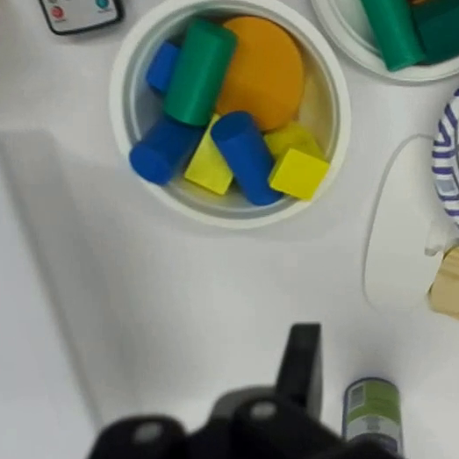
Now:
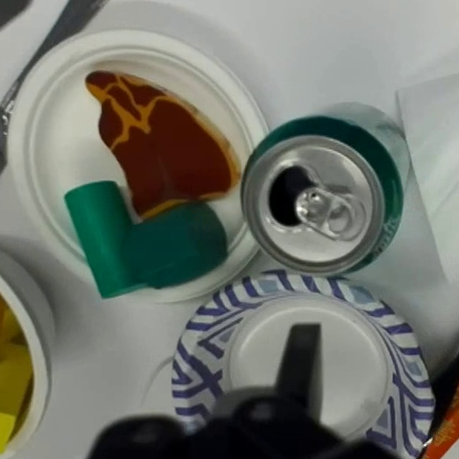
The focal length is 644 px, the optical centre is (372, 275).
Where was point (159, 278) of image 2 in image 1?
[439, 50]
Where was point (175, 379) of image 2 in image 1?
[438, 142]
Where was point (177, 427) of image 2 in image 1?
on the gripper
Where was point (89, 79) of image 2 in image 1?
out of view
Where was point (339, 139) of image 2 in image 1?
out of view
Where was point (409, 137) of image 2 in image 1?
out of view
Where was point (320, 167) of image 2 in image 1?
out of view
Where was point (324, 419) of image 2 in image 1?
out of view
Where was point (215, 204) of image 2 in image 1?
out of view
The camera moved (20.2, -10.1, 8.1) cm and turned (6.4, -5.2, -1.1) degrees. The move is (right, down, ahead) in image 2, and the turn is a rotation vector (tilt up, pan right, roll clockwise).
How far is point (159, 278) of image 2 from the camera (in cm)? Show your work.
In image 1: (439, 50)
Lens distortion: small
Corrected for the turn = (439, 50) rotated by (-6.4, 5.2, 1.1) degrees = (499, 127)
Shift in x = 499 - 159 = 340 px
Pixels from centre = 499 - 372 = 127 px
Depth = (focal length · move right - pixels from centre · move ahead) / shift = (644 · 20.2 - 127 · 8.1) / 340 = (13008.8 - 1028.7) / 340 = 11980.1 / 340 = 35.2 cm
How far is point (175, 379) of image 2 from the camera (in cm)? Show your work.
In image 1: (438, 142)
Lens distortion: small
Corrected for the turn = (438, 142) rotated by (-6.4, 5.2, 1.1) degrees = (498, 216)
Shift in x = 498 - 175 = 323 px
Pixels from centre = 498 - 372 = 126 px
Depth = (focal length · move right - pixels from centre · move ahead) / shift = (644 · 20.2 - 126 · 8.1) / 323 = (13008.8 - 1020.6) / 323 = 11988.2 / 323 = 37.1 cm
